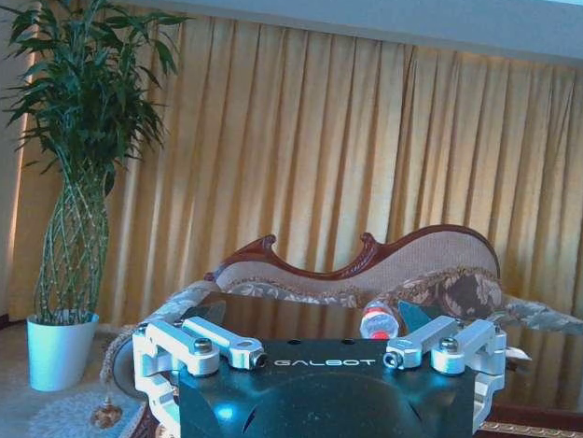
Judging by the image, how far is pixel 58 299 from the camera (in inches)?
79.34

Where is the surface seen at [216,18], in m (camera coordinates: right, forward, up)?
(-0.533, 2.622, 1.432)

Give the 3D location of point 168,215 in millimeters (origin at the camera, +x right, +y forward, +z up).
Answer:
(-880, 2631, 27)

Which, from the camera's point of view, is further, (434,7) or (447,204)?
(447,204)

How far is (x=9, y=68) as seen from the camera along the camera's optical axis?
2.390m

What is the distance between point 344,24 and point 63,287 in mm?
2363

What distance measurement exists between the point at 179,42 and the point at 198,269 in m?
1.621

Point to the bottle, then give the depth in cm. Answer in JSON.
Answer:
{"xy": [378, 321], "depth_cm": 68.7}

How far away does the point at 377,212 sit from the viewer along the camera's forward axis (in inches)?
103.98

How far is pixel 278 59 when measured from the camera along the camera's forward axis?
2642mm

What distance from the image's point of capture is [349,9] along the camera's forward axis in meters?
2.227

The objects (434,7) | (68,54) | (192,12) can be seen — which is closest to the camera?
(68,54)

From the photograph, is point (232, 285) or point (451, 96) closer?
point (232, 285)

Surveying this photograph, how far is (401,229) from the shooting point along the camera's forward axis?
2704mm

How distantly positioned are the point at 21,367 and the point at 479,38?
11.147ft

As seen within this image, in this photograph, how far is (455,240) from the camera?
2.120 meters

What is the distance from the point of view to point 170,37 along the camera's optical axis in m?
2.603

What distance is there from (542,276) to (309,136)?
204.9cm
